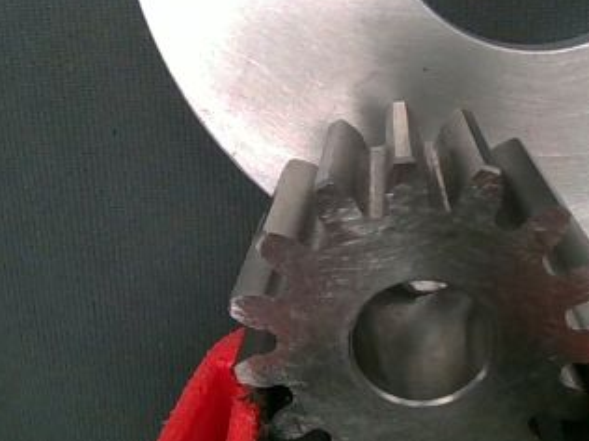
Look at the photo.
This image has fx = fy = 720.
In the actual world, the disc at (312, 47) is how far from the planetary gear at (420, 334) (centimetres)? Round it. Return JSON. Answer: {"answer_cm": 5}
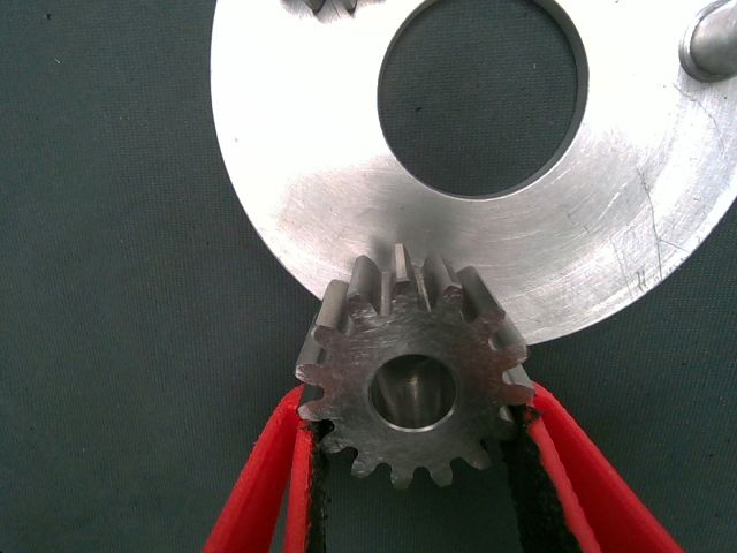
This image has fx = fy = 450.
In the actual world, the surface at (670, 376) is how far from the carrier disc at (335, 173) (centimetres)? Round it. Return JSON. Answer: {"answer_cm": 11}
